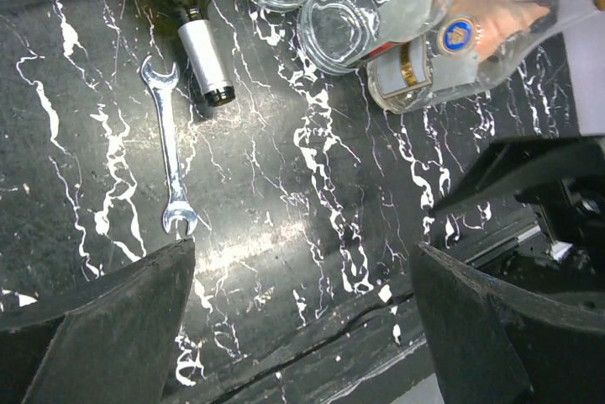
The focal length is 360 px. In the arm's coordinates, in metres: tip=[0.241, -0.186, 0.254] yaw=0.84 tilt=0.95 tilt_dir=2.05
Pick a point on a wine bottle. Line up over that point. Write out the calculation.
Wine bottle: pixel (205, 57)
Where the gripper would land: (198, 220)
Gap right in the picture ≈ -0.005 m
Gap up in the picture ≈ 0.142 m
Picture right, in the arm's axes = (cos(yaw), sin(yaw)) = (cos(0.84), sin(0.84)) = (0.667, 0.745)
Picture up, in the arm's axes = (-sin(yaw), cos(yaw)) = (-0.745, 0.667)
Move = gap right · picture right + gap up · picture up = -0.005 · (0.667, 0.745) + 0.142 · (-0.745, 0.667) = (-0.109, 0.091) m
New position = tip + move = (0.241, -0.186) + (-0.109, 0.091) = (0.132, -0.095) m
Distance to move = √((-0.109)² + 0.091²) = 0.142 m
Lined up before moving (within 0.02 m)? 0.142 ≥ 0.02, so no
